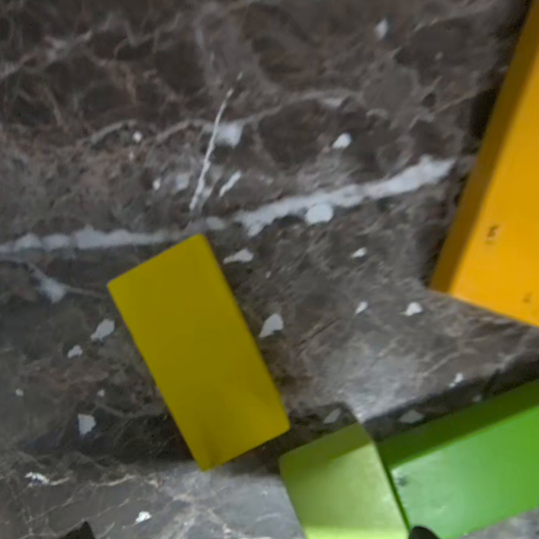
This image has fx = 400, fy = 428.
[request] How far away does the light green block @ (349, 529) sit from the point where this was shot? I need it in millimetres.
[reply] Approx. 122 millimetres.
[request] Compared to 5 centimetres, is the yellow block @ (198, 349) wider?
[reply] No.
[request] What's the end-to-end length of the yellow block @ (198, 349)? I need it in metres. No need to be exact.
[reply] Approx. 0.06 metres.
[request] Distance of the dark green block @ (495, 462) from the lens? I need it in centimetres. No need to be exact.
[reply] Approx. 12 centimetres.
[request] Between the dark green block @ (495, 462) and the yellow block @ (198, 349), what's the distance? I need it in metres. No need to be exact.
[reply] Approx. 0.09 metres.
